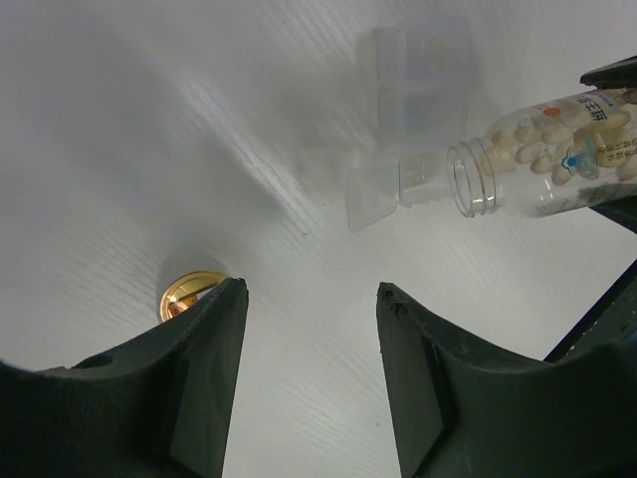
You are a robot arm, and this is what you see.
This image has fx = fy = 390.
**Question:** How far is the gold cap from where the fingertips are?
A: 10.1 centimetres
B: 6.7 centimetres
**Answer:** B

